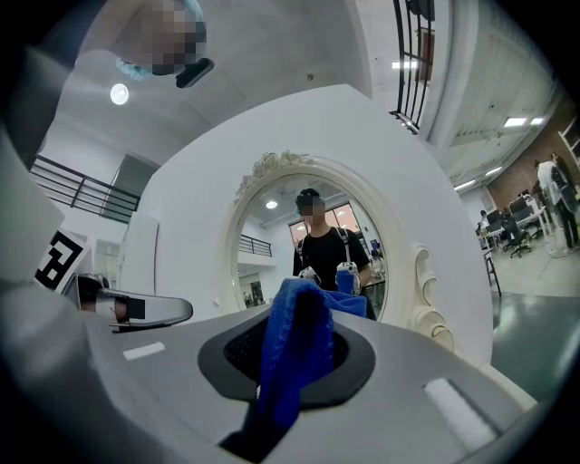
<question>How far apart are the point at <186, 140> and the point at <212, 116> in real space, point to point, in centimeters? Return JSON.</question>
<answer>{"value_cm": 113.6}</answer>
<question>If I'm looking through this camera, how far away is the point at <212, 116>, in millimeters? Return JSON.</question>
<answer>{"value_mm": 2924}</answer>
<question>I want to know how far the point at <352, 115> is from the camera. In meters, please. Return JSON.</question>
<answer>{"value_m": 0.402}</answer>
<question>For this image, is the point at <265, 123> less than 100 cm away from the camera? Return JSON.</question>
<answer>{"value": true}</answer>
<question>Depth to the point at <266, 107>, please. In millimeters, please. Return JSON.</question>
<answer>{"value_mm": 661}</answer>
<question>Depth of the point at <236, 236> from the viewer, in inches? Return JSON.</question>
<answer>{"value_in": 19.1}</answer>
